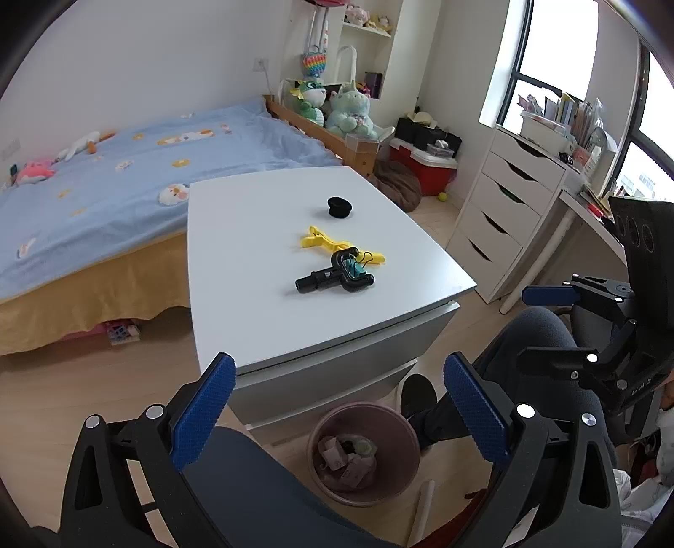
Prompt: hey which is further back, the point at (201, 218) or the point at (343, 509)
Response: the point at (343, 509)

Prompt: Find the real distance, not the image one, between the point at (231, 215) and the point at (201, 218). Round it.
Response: 0.05 metres

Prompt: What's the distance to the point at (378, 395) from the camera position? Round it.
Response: 0.57 metres

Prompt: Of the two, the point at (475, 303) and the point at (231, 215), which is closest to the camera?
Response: the point at (231, 215)

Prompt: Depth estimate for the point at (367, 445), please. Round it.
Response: 0.55 metres

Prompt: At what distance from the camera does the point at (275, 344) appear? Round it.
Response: 0.22 metres

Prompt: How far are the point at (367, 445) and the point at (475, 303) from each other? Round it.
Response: 0.77 metres

